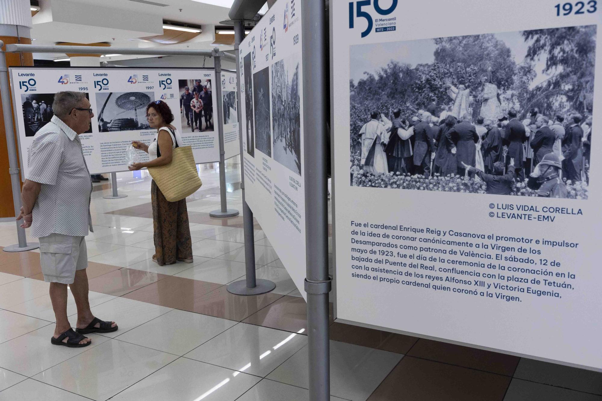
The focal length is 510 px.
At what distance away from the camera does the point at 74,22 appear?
11.0 meters

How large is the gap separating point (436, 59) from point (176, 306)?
10.7ft

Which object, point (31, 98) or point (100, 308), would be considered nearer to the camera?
point (100, 308)

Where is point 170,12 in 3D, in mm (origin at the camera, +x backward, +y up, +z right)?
(-12242, 4559, -3157)

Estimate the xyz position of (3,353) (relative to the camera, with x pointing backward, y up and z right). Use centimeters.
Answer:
(-330, -100, -194)

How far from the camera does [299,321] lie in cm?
362

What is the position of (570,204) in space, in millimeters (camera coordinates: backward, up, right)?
(-1154, -9, 614)

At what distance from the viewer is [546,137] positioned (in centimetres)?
115

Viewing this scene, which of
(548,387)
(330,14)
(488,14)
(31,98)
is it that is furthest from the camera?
(31,98)

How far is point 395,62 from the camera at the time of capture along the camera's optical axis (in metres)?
1.32

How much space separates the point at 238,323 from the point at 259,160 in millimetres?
1358

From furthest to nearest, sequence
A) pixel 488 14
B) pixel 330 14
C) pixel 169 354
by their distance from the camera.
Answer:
pixel 169 354, pixel 330 14, pixel 488 14

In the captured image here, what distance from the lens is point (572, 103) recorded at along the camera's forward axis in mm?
1113

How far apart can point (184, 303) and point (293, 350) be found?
4.17 feet

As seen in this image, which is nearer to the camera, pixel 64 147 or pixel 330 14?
pixel 330 14

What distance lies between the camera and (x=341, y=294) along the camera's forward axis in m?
1.57

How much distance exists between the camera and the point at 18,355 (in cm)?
326

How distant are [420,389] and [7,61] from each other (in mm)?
8123

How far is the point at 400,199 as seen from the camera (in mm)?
1380

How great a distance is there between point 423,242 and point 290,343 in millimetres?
2103

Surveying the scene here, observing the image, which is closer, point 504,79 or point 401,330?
point 504,79

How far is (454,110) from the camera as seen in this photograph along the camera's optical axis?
1249 mm

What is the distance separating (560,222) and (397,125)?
0.46m
